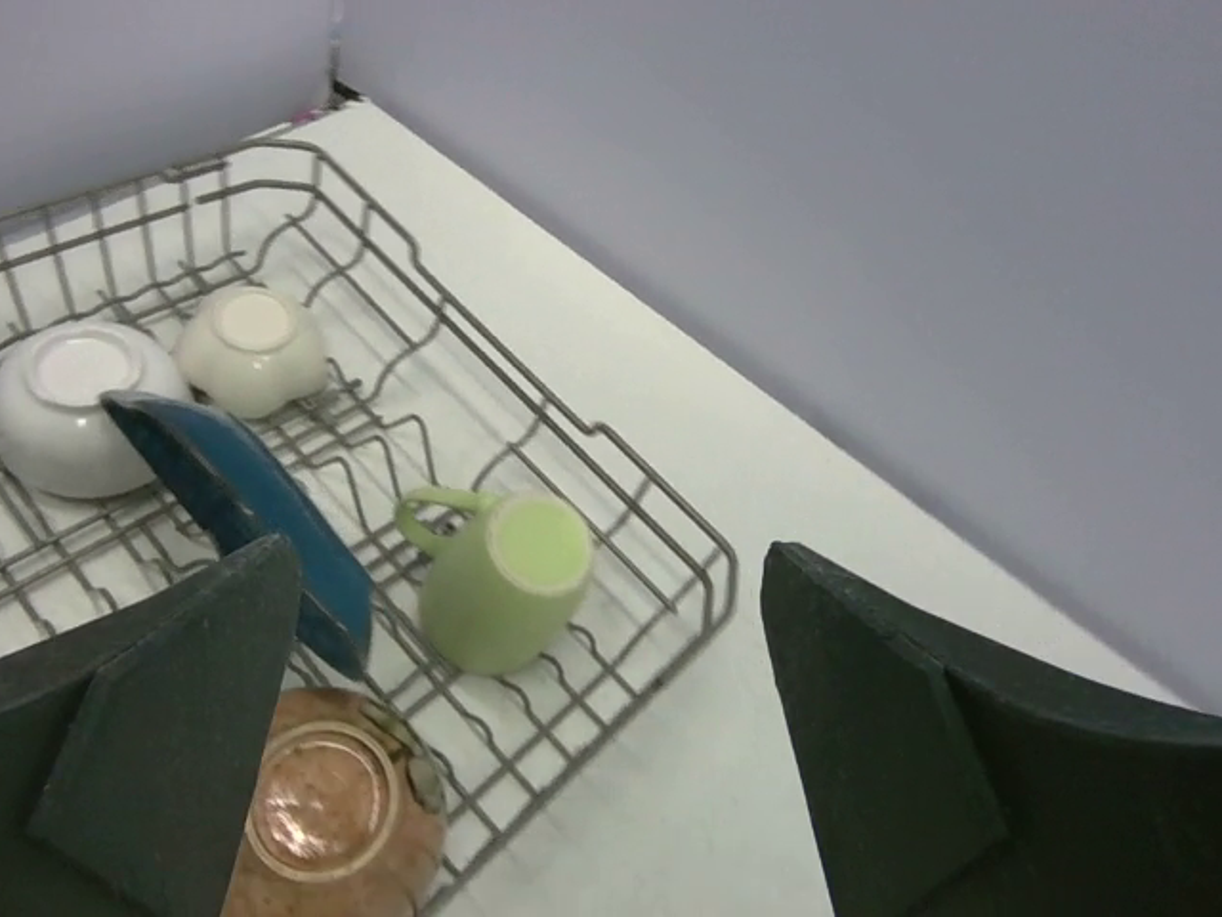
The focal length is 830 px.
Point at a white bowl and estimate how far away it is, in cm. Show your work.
Location: (65, 449)
Endpoints: (44, 489), (121, 325)
Size in the image = √((121 - 44)² + (489 - 325)²) = 181 px
True size ≈ 10.3 cm
Depth = focal length × true size / size in the image = 830 × 10.3 / 181 = 47.2 cm
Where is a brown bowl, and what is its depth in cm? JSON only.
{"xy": [346, 810], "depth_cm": 35.5}
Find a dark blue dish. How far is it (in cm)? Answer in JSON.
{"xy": [239, 495], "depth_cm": 33.7}
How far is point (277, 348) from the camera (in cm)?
52.4
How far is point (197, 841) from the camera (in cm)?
10.4
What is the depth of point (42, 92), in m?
0.568
